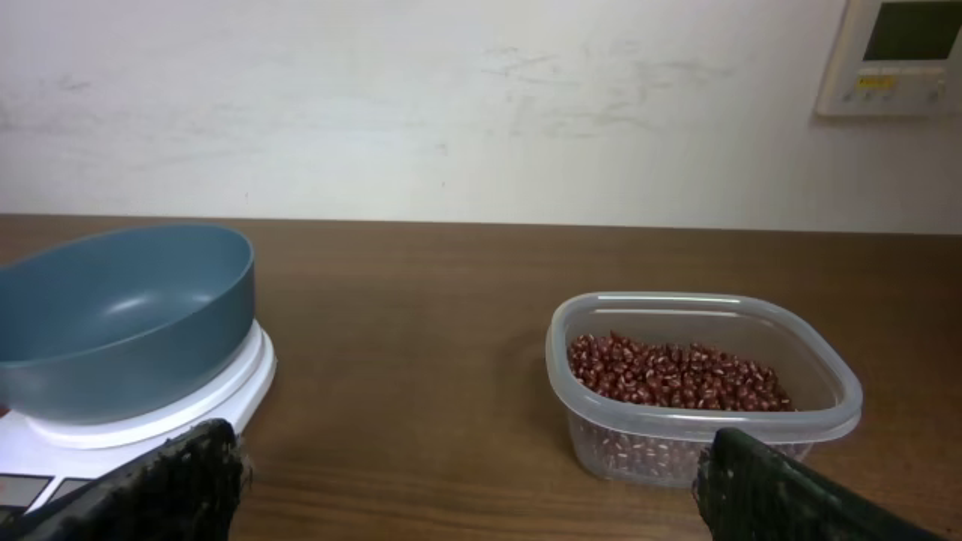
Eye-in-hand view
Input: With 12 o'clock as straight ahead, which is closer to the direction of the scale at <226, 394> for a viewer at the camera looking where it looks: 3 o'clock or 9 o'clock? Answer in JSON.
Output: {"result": "9 o'clock"}
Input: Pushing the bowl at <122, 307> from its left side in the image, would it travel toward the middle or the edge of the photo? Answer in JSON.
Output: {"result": "the middle"}
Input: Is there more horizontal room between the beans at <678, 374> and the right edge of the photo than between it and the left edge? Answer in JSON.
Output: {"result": "no"}
